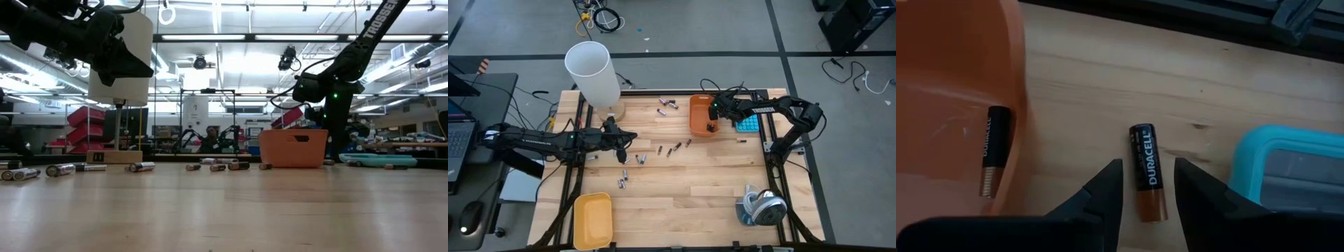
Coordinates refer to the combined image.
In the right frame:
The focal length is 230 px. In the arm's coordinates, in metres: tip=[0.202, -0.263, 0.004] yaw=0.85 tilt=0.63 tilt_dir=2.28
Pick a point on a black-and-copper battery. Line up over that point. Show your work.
Black-and-copper battery: at (992, 149)
Spot straight below the gripper: (1140, 166)
Offset right in the picture ≈ -0.071 m
Offset up in the picture ≈ 0.007 m
Picture right, in the arm's axes = (cos(yaw), sin(yaw)) = (cos(0.85), sin(0.85)) = (0.660, 0.751)
Picture up, in the arm's axes = (-sin(yaw), cos(yaw)) = (-0.751, 0.660)
Move = offset right × picture right + offset up × picture up = -0.071 × (0.660, 0.751) + 0.007 × (-0.751, 0.660) = (-0.052, -0.049) m
Target = tip + move = (0.202, -0.263) + (-0.052, -0.049) = (0.150, -0.312) m
Length of the move = √((-0.052)² + (-0.049)²) = 0.071 m
Lined up before the move (within 0.02 m)? 0.071 ≥ 0.02, so no
